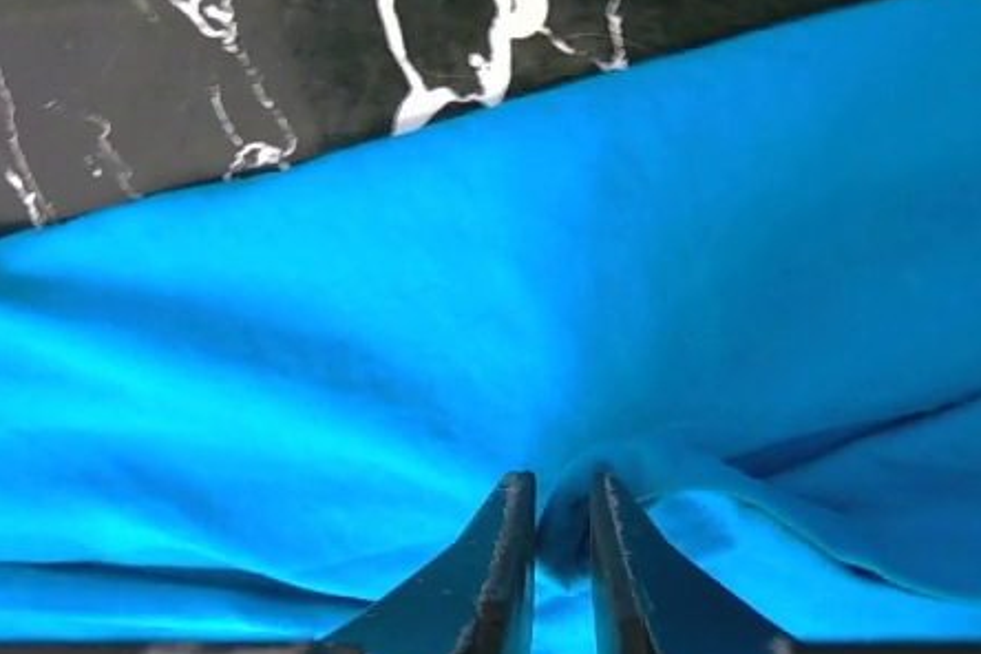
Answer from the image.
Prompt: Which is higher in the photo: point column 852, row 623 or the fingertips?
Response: The fingertips are higher in the photo.

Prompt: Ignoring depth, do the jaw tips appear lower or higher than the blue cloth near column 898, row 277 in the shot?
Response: In the shot, the jaw tips appear lower than the blue cloth near column 898, row 277.

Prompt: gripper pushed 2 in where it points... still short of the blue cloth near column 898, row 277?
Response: No

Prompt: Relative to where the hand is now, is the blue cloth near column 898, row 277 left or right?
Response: Right, I think.

